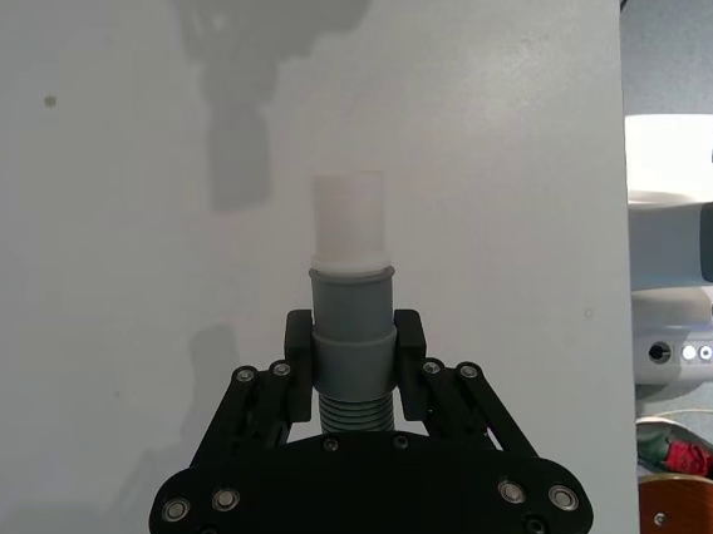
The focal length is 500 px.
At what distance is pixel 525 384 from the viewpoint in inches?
11.05

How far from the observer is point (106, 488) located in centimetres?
24.9

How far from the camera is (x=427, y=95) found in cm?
27.7

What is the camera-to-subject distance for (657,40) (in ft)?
3.600

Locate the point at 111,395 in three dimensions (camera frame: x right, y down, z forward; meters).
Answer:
(-0.127, 0.067, 0.250)

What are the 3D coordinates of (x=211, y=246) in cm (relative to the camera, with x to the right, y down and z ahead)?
(-7.7, -1.1, 26.1)

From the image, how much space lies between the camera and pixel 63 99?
0.253 meters

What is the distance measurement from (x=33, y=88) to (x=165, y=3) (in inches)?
3.27

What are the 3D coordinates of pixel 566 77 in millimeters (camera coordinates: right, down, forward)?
(119, -107, 282)

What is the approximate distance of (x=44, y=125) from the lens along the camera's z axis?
0.821 ft

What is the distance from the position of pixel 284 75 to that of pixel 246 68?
2.1 cm

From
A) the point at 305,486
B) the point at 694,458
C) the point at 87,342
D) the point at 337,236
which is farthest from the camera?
the point at 694,458

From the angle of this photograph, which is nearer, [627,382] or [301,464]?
[301,464]

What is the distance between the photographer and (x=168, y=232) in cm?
25.8

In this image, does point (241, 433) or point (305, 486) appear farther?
point (241, 433)

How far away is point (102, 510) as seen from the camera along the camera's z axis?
248 millimetres

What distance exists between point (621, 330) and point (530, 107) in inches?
5.36

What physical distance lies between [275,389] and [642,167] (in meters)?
0.817

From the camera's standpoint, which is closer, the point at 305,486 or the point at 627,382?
the point at 305,486

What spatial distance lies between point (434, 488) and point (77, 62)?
27.1cm

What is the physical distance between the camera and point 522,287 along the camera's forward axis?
0.915 ft

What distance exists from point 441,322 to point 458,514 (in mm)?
179

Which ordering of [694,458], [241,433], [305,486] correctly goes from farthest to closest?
1. [694,458]
2. [241,433]
3. [305,486]
